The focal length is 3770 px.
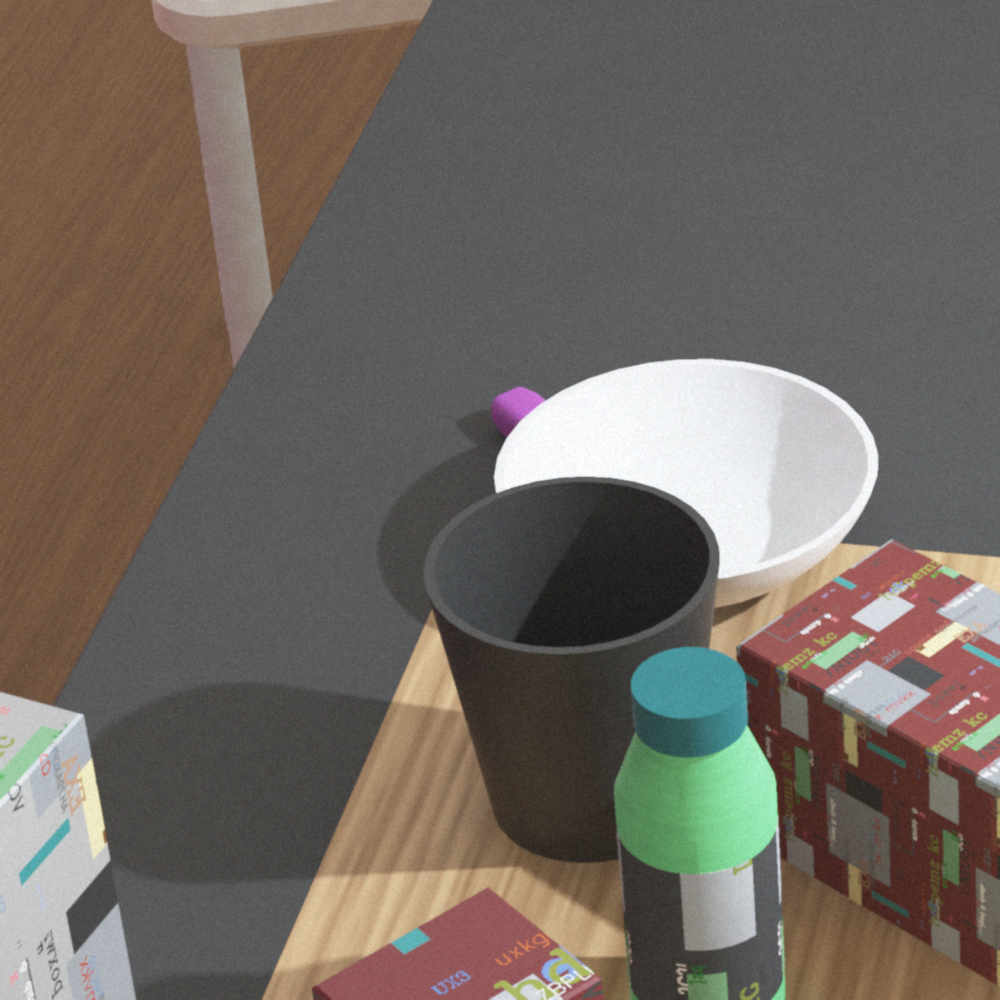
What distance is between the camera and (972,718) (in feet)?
3.385

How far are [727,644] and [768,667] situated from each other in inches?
4.93

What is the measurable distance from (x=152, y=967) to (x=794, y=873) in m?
0.188

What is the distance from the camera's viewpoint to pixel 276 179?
2803 millimetres

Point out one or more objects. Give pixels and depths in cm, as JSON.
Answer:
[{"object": "bottle", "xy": [698, 837], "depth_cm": 98.7}, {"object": "bowl", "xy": [715, 455], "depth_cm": 125.3}]

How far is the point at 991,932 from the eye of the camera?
104.0 centimetres

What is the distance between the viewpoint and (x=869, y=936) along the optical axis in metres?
1.071

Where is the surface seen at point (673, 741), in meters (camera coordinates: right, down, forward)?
(0.045, 0.063, 0.977)

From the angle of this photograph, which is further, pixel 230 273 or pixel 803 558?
pixel 230 273

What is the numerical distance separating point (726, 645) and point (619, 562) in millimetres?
79

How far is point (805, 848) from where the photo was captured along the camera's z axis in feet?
3.571

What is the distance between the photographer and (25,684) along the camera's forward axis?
2329 millimetres

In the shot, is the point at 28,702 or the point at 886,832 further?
the point at 886,832

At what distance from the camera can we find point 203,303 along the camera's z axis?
2671 millimetres

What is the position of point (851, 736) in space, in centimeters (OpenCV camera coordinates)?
(9.8, 6.6, 104.6)

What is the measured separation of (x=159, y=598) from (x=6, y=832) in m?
0.348

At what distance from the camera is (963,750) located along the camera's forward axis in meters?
1.021

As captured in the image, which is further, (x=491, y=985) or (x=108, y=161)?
(x=108, y=161)
